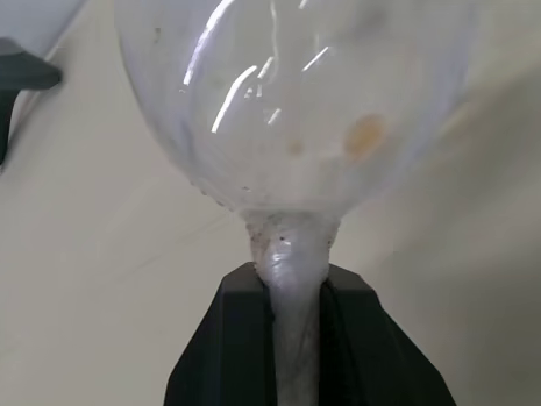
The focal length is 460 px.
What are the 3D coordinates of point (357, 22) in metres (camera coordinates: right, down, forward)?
(0.019, -0.039, 0.105)

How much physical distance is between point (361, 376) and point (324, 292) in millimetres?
19

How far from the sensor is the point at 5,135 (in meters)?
0.526

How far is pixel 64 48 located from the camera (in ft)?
1.683

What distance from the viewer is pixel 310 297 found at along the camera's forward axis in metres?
0.080

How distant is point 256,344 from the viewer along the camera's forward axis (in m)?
0.065

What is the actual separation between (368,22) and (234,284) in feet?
0.216

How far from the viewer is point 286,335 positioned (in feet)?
0.256

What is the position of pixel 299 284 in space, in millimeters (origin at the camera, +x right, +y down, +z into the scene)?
(5, 14, 79)

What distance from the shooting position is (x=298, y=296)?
0.079 meters

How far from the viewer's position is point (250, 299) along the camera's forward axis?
0.074 metres

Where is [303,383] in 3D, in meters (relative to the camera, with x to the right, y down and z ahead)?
(0.006, 0.031, 0.078)

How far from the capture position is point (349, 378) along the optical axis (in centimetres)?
6.4

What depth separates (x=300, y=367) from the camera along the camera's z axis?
0.257 feet
